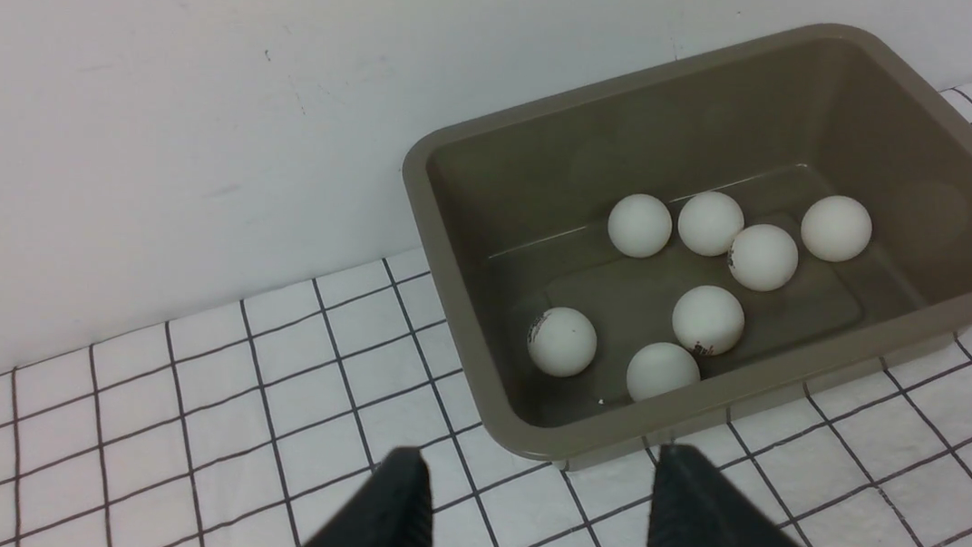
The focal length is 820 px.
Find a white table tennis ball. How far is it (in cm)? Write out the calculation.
Pixel: (834, 225)
Opposite edges: (836, 195), (836, 261)
Size in pixels = 261 − 195 = 66 px
Real size ≈ 4.0 cm
Distance = focal length × real size ÷ size in pixels = 820 × 4.0 ÷ 66 = 49.7 cm
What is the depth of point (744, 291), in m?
0.503
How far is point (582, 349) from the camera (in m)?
0.456
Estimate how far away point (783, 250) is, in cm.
48.2
